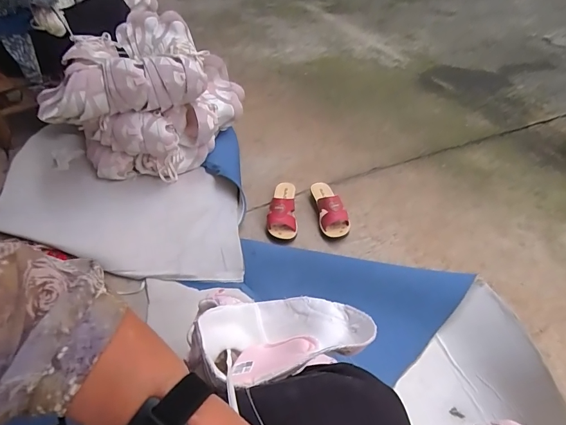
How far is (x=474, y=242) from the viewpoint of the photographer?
3.459ft

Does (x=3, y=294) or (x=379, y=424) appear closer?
(x=3, y=294)

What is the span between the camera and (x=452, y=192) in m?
1.194

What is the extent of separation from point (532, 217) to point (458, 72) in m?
1.006

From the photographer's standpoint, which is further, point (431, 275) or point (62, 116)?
point (62, 116)

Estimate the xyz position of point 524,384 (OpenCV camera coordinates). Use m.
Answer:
(0.467, 0.332, 0.726)

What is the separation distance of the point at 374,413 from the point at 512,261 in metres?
0.875

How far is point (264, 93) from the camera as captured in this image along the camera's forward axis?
165.7 cm

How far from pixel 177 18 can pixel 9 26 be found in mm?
497

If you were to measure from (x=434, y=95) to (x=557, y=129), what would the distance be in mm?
500

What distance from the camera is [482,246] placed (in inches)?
41.19

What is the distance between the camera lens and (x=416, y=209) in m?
1.126

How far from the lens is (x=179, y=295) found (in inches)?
36.78

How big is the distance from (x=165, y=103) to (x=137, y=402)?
0.978 m

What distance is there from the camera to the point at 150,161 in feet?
3.824

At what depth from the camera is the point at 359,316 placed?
0.458 m

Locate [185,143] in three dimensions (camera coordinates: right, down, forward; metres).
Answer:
(-0.310, -0.220, 1.192)

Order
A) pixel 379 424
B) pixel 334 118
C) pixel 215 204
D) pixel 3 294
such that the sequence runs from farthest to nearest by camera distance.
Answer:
pixel 334 118, pixel 215 204, pixel 379 424, pixel 3 294

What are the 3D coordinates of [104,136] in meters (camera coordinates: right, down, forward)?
(-0.523, -0.223, 1.099)

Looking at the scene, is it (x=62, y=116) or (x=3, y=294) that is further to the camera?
(x=62, y=116)

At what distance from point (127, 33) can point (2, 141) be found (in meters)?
0.602

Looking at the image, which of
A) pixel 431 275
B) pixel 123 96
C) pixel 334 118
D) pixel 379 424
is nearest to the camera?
pixel 379 424

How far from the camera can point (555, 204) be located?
1178mm
